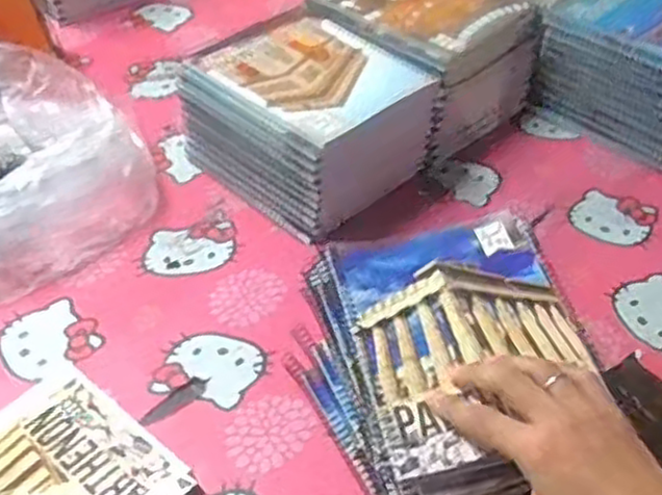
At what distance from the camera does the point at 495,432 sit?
0.427 meters

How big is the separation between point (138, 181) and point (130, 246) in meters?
0.096

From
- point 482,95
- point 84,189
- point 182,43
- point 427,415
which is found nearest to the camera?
point 427,415

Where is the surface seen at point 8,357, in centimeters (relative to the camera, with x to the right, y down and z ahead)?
(-26.0, 9.1, 65.6)

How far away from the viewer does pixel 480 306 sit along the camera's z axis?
0.529 meters

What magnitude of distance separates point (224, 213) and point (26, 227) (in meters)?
0.173

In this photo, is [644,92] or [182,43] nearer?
[644,92]

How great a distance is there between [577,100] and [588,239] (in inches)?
7.24

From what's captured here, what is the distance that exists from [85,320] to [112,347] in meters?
0.042

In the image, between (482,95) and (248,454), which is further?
(482,95)

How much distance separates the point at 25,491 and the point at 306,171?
12.80 inches

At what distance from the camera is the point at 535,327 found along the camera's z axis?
510 mm

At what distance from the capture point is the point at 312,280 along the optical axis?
611 millimetres

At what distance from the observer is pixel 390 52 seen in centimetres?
75.0

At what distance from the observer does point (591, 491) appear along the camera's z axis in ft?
1.281

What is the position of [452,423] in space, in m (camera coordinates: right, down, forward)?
(0.075, 0.109, 0.458)

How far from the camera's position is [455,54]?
2.434 ft

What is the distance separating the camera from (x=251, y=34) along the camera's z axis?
0.808m

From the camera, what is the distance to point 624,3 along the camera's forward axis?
0.786 metres

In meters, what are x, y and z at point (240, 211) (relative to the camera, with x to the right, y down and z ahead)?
(-0.086, -0.034, 0.769)

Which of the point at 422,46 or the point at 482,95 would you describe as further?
the point at 482,95

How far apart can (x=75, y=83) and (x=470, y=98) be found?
0.398 meters

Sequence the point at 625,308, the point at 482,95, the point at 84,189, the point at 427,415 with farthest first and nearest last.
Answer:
the point at 482,95 > the point at 84,189 > the point at 625,308 > the point at 427,415
